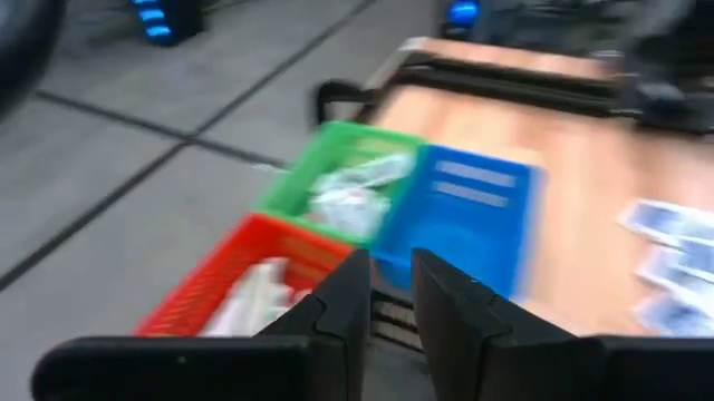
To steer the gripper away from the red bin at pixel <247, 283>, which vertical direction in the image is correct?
Up
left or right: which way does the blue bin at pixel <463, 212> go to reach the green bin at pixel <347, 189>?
Left
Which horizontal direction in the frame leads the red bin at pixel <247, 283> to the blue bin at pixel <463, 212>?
Right
